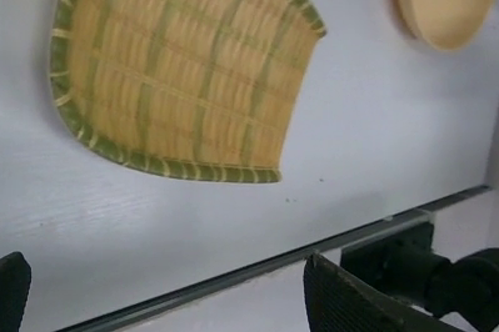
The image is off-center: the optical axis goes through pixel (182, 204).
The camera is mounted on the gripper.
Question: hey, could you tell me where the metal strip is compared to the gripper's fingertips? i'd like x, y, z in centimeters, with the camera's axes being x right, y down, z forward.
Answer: (3.8, 5.3, 26.2)

